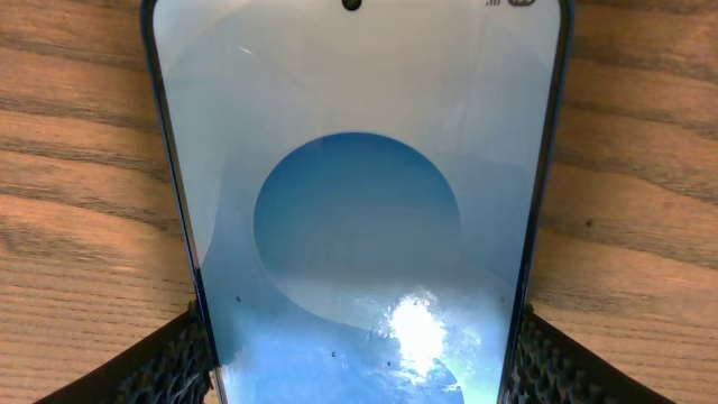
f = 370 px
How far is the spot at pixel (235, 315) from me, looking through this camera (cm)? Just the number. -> 8.4
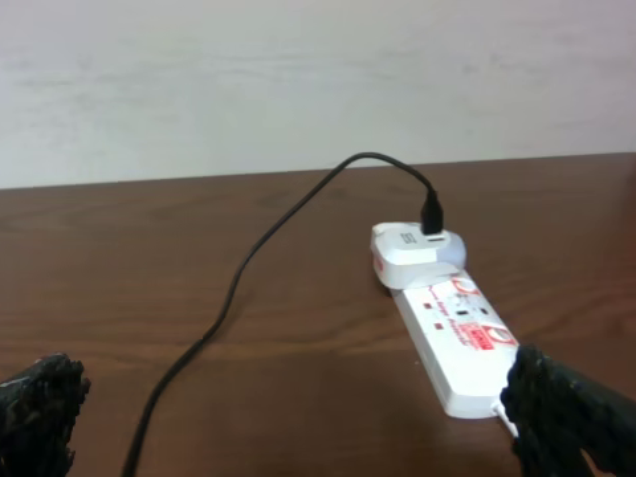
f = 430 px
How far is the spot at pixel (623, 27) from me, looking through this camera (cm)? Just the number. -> 58.3
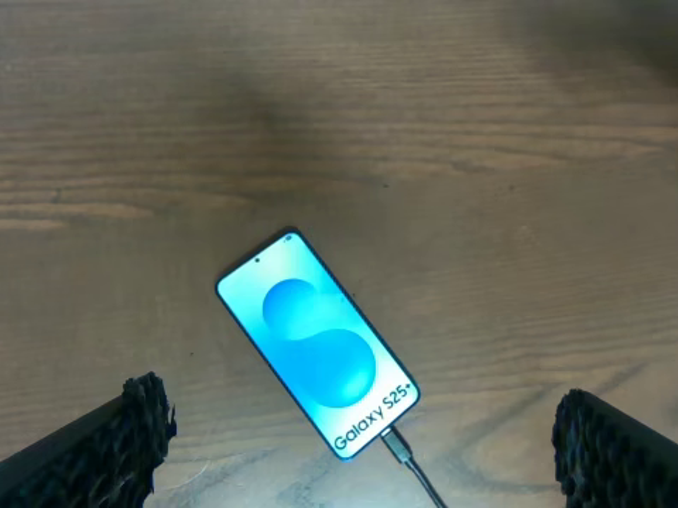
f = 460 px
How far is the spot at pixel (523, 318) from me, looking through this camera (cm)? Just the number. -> 35.7
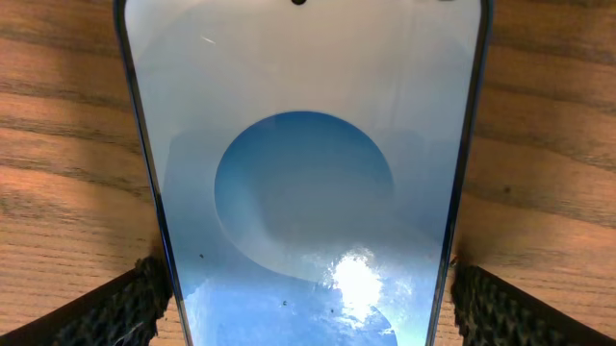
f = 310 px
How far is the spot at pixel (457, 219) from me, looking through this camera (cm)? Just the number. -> 8.7
